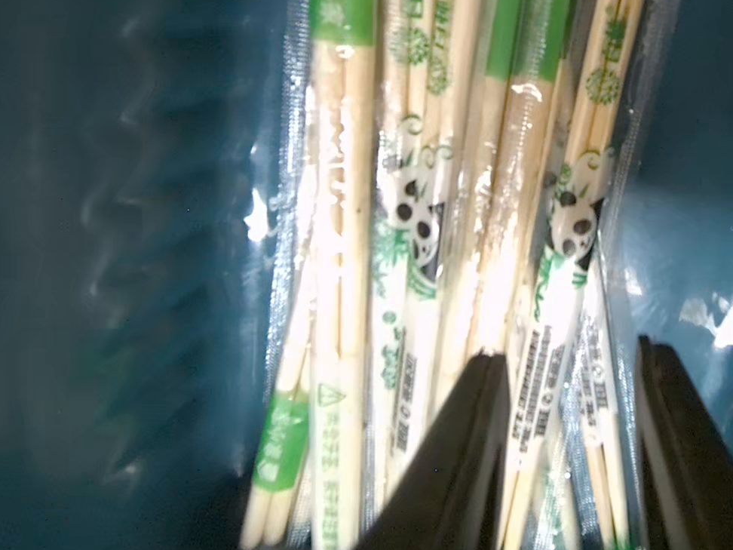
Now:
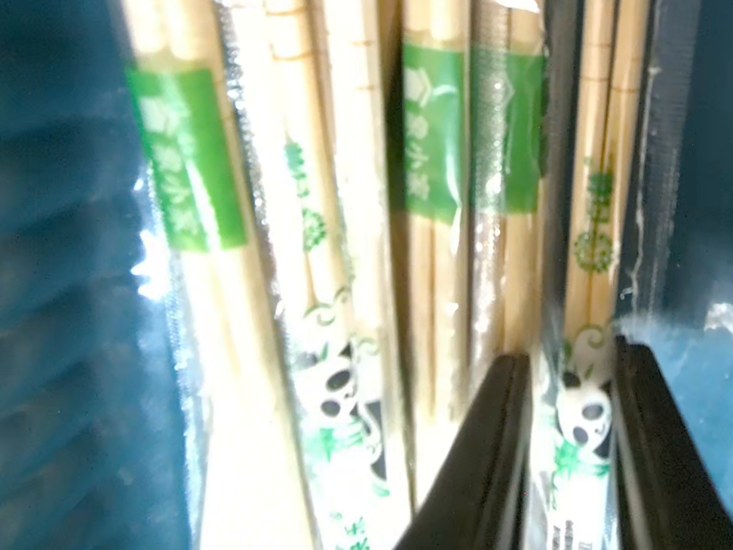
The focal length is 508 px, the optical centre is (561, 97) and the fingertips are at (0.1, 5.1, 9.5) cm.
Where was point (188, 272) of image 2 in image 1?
[323, 61]
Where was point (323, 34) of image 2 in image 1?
out of view
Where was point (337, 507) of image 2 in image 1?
[391, 307]
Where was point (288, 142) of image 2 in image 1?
out of view
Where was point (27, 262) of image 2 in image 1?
[170, 67]
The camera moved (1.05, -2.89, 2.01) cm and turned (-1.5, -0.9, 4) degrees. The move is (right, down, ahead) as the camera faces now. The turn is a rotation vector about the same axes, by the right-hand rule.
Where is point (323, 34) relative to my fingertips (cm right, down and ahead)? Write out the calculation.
Match in image 1: out of view, so can't triangulate
Depth ≈ 8.0 cm
Right of the camera = (x − centre x) × depth / focal length = (323 − 561) × 8.0 / 508 = -3.7 cm
Down from the camera = (y − centre y) × depth / focal length = (34 − 97) × 8.0 / 508 = -1.0 cm
Offset = (right, down, depth) − fingertips = (-3.7, -1.0, 8.0) − (0.1, 5.1, 9.5) = (-3.8, -6.1, -1.5) cm
If I closed now, would that point be between the fingertips? no
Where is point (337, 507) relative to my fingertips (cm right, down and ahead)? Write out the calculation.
Match in image 1: (391, 307)
Lens distortion: small
With the camera's turn undone = (391, 307) rotated by (1.5, 0.9, -4) degrees = (416, 301)
Shift in y = 301 − 507 = -206 px
Pixels from centre = 301 − 97 = 204 px
Depth = (focal length × move down − pixels from centre × move ahead) / shift = (508 × (-2.89) − 204 × 2.01) / (-206) = (-1468.12 − 410.04) / (-206) = -1878.16 / (-206) = 9.1 cm
Right of the camera ≈ -4.1 cm
Down from the camera ≈ 6.9 cm
Offset = (right, down, depth) − fingertips = (-4.1, 6.9, 9.1) − (0.1, 5.1, 9.5) = (-4.2, 1.8, -0.4) cm
If I closed now, would that point be between the fingertips? maybe
